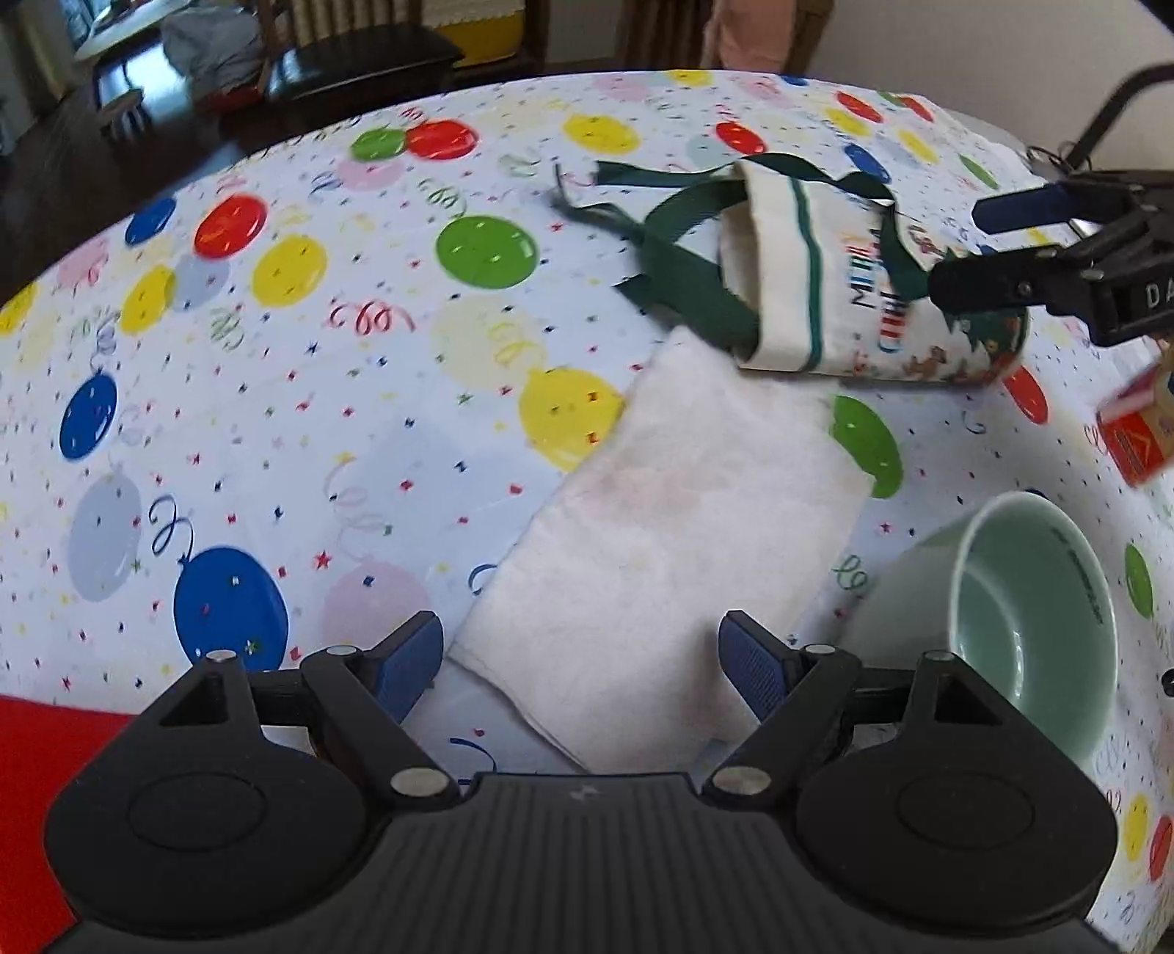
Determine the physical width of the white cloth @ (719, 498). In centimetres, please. 9.0 cm
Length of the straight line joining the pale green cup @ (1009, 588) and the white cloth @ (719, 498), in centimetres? 11.0 cm
